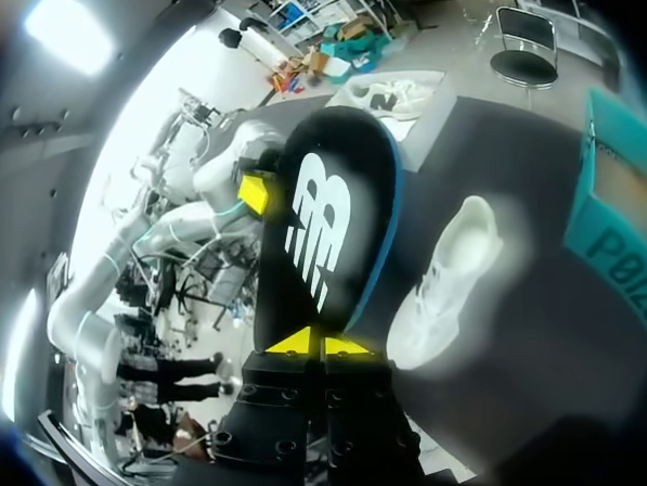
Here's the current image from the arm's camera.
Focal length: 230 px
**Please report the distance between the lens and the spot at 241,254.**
Approx. 84.0 in

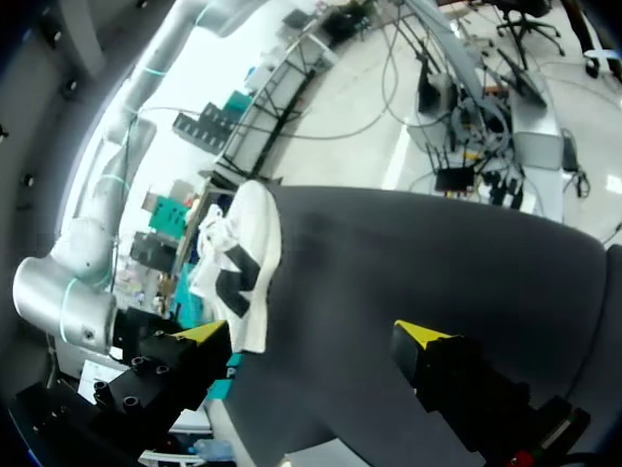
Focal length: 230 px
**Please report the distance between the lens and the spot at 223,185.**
Approx. 102.3 in

